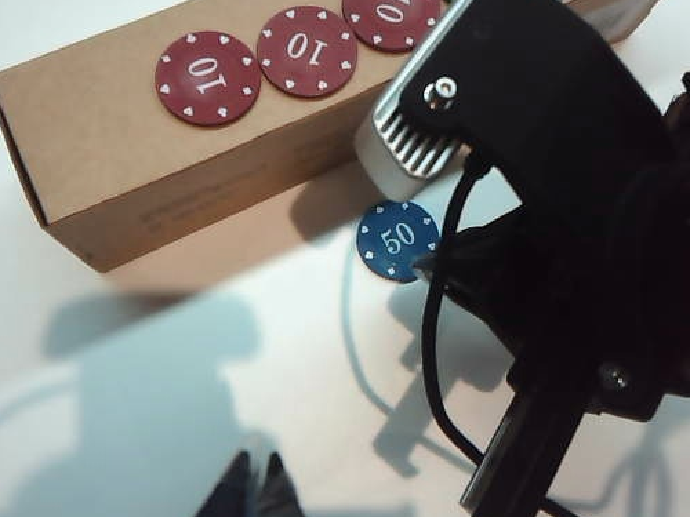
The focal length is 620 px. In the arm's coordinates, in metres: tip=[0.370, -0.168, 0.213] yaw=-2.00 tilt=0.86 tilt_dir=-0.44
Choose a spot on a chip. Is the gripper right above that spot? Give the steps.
Chip: at (389, 2)
Where the gripper would land: (287, 467)
Gap right in the picture ≈ 0.035 m
Gap up in the picture ≈ 0.172 m
Picture right, in the arm's axes = (cos(yaw), sin(yaw)) = (cos(-2.00), sin(-2.00)) = (-0.416, -0.909)
Picture up, in the arm's axes = (-sin(yaw), cos(yaw)) = (0.909, -0.416)
Move = gap right × picture right + gap up × picture up = 0.035 × (-0.416, -0.909) + 0.172 × (0.909, -0.416) = (0.142, -0.103) m
Target = tip + move = (0.370, -0.168) + (0.142, -0.103) = (0.512, -0.271) m
Distance to move = √(0.142² + (-0.103)²) = 0.175 m
Lined up (within 0.02 m)? 0.175 ≥ 0.02, so no
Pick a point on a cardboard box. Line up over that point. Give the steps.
Cardboard box: at (122, 178)
Where the gripper would land: (287, 467)
Gap right in the picture ≈ -0.060 m
Gap up in the picture ≈ 0.096 m
Picture right, in the arm's axes = (cos(yaw), sin(yaw)) = (cos(-2.00), sin(-2.00)) = (-0.416, -0.909)
Picture up, in the arm's axes = (-sin(yaw), cos(yaw)) = (0.909, -0.416)
Move = gap right × picture right + gap up × picture up = -0.060 × (-0.416, -0.909) + 0.096 × (0.909, -0.416) = (0.112, 0.015) m
Target = tip + move = (0.370, -0.168) + (0.112, 0.015) = (0.482, -0.153) m
Distance to move = √(0.112² + 0.015²) = 0.113 m
Lined up to begin with (within 0.02 m)? 0.113 ≥ 0.02, so no
